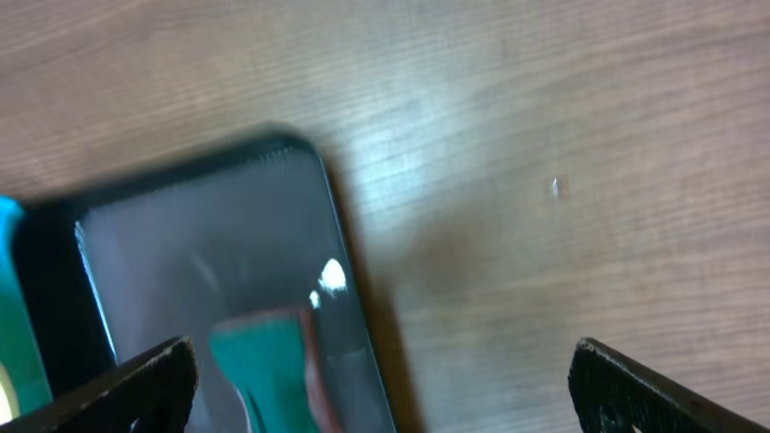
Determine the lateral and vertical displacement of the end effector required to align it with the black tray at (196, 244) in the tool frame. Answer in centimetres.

Shift 11.8 cm to the left and 4.8 cm down.

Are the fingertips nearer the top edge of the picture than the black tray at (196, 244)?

No.

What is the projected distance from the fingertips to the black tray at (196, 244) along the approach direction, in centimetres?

About 14.3 cm.

